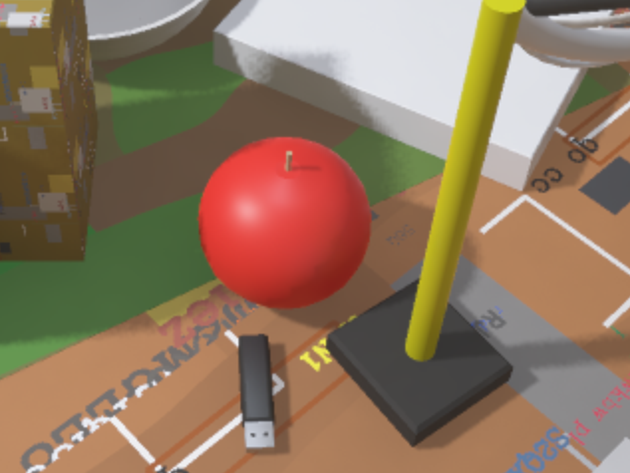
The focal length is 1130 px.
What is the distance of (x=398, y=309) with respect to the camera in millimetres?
509

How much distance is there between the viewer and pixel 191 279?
530mm

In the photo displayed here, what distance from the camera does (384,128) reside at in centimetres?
59.1

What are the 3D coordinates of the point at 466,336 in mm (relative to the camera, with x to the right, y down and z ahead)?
(66, 44, 502)

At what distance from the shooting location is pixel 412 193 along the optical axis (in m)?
0.572

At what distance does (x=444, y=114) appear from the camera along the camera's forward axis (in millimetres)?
571

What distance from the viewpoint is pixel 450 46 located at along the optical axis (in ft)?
1.980

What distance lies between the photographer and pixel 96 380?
0.493 m

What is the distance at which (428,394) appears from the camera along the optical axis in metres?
0.483

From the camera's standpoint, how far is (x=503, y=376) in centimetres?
49.7
